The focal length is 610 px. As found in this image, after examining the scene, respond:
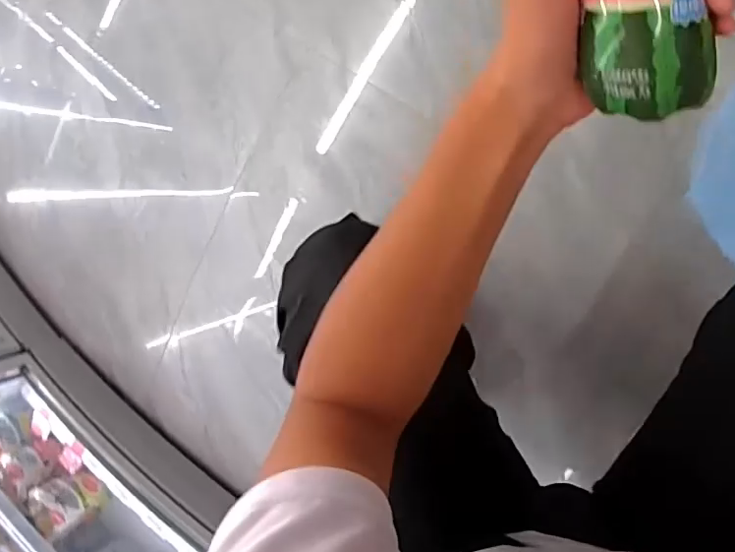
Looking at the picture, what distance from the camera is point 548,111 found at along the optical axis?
0.941 feet

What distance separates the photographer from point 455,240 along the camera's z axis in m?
0.326

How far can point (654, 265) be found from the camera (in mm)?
816

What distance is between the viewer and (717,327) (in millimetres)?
511

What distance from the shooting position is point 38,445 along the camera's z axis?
1.018 metres

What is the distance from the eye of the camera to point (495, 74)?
28.1 cm

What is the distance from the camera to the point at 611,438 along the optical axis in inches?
34.49
